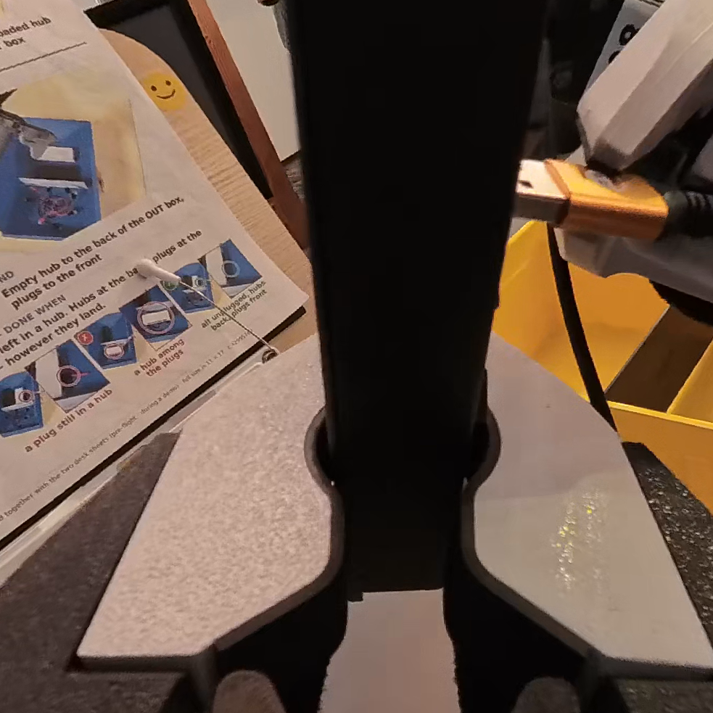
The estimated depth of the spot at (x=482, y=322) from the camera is 6.9 cm.
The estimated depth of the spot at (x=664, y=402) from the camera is 37.6 cm.
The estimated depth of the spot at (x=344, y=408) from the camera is 8.0 cm.
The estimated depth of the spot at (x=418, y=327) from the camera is 6.8 cm.
